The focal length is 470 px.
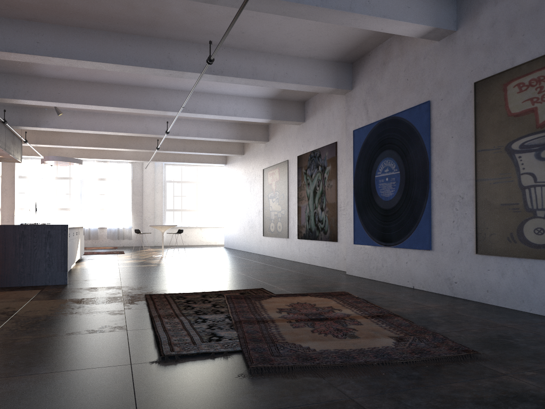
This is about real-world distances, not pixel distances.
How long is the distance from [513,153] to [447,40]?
79.5 inches

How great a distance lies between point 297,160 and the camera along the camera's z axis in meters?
12.1

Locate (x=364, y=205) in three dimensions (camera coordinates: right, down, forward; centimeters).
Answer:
(128, -16, 835)

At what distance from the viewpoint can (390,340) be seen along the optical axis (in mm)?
3711

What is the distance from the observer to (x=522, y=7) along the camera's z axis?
516cm

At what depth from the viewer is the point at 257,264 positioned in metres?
11.1

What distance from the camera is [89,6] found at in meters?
6.49

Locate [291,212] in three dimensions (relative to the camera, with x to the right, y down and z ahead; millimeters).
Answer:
(-31, -69, 12477)

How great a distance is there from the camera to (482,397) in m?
2.59

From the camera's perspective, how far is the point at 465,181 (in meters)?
5.98

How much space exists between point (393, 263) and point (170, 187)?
637 inches

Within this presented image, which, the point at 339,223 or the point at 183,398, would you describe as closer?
the point at 183,398

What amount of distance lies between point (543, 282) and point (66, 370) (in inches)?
176

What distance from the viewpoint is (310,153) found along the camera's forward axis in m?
11.3

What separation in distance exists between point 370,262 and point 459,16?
4058 millimetres

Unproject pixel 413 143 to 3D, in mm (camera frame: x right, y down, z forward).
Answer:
(1800, -1058, 7000)

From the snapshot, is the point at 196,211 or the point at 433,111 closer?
the point at 433,111

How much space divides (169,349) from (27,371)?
3.01 feet

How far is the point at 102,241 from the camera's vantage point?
20.5 meters

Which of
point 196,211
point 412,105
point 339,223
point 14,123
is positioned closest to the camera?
point 412,105

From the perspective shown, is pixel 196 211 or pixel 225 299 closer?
pixel 225 299

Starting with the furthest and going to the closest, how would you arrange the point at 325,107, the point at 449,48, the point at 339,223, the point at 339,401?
the point at 325,107
the point at 339,223
the point at 449,48
the point at 339,401

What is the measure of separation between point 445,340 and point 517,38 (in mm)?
3547
